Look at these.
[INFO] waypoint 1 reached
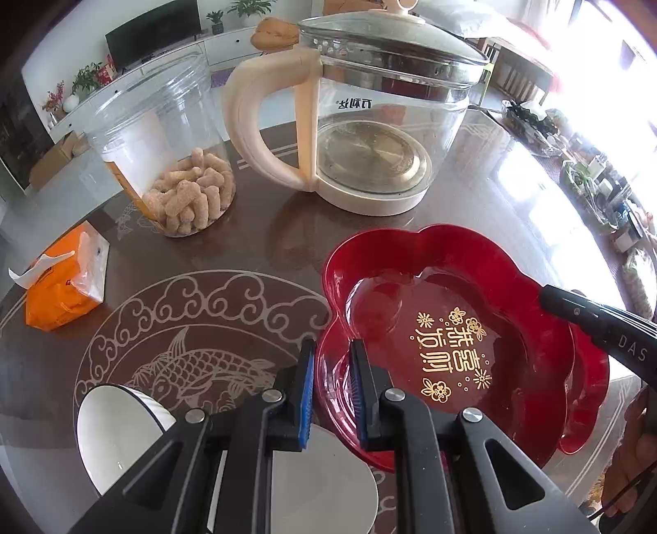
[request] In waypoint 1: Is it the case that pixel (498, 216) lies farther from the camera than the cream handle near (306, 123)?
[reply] Yes
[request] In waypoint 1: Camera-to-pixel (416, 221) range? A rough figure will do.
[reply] 0.25 meters
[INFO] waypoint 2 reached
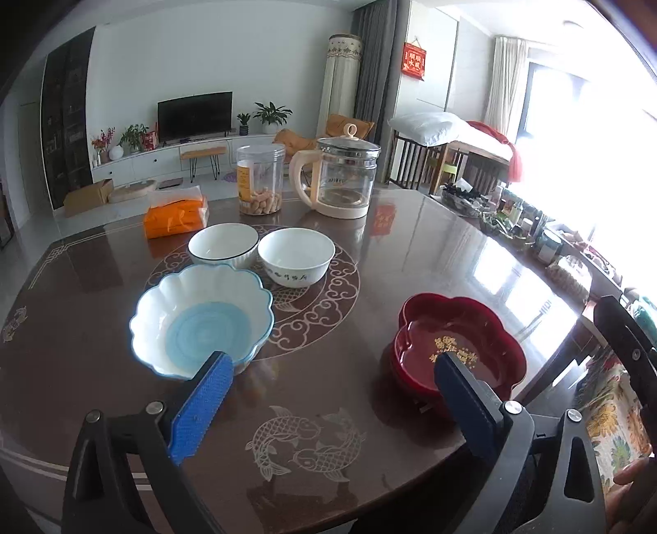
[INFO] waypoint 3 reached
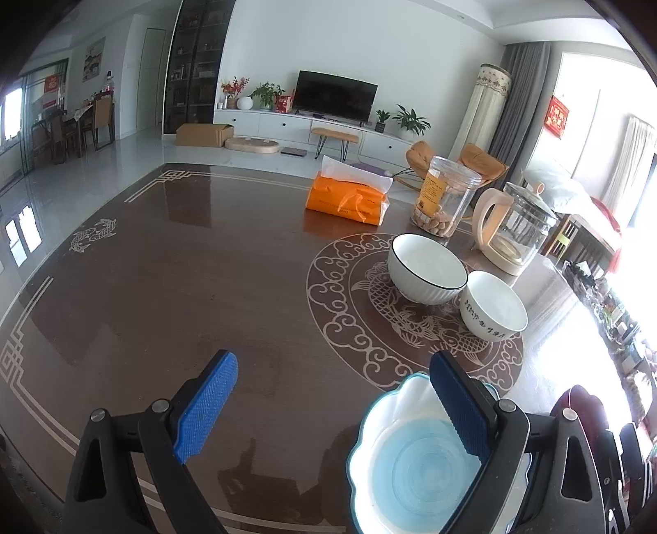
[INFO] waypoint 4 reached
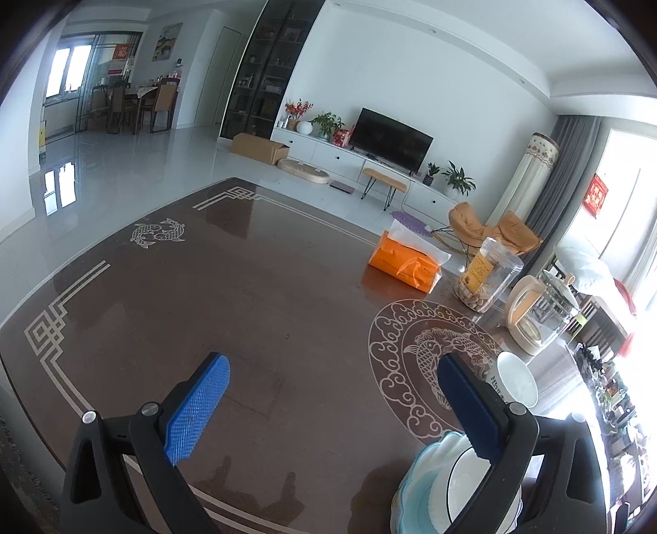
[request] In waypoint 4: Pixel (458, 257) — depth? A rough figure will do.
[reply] 2.23 meters
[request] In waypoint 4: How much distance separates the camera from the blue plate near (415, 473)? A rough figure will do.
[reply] 0.17 meters
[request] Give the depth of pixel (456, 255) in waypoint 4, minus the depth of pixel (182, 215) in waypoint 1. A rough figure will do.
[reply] 2.04 meters
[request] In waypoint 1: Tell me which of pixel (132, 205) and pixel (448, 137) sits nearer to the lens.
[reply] Pixel (448, 137)
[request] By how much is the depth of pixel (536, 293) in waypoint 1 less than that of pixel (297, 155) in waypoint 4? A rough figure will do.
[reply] 2.58 meters
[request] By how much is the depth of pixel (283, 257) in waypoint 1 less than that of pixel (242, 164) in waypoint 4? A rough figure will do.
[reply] 2.23 meters
